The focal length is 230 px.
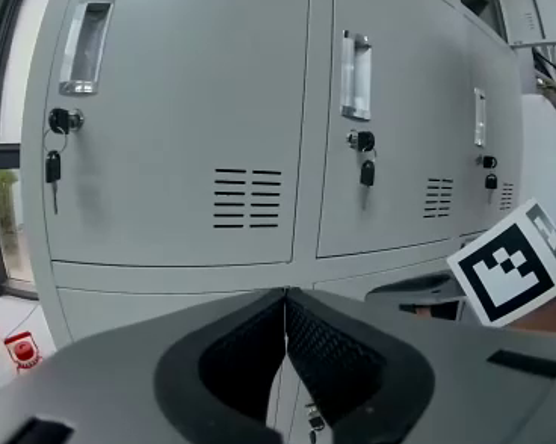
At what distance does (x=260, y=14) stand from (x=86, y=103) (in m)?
0.194

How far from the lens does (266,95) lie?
0.201m

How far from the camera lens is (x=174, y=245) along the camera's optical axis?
0.218 metres

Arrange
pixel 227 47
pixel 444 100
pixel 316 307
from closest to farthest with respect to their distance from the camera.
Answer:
pixel 316 307, pixel 227 47, pixel 444 100

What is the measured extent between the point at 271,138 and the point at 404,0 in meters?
0.299

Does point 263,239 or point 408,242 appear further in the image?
point 408,242

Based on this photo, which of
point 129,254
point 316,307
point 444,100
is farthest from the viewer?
point 444,100

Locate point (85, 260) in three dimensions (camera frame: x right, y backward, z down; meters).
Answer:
(-0.194, -0.196, 0.047)

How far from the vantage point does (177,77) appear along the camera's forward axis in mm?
174

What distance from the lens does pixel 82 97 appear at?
0.152 m

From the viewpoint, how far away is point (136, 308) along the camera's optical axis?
0.224 metres

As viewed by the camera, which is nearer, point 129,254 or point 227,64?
point 227,64

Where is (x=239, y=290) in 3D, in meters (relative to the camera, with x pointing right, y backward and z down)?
(-0.042, -0.251, 0.076)

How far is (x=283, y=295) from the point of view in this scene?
0.363ft

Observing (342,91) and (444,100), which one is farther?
(444,100)

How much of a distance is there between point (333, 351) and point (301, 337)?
0.023m

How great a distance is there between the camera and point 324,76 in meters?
0.211

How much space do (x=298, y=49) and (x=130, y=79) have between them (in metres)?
0.172

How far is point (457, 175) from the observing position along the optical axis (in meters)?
0.313

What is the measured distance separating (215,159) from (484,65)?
20.68 inches

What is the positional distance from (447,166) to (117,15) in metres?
0.472

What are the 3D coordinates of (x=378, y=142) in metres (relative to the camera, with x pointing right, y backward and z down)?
(0.124, -0.252, -0.094)

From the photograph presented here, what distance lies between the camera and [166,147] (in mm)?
190
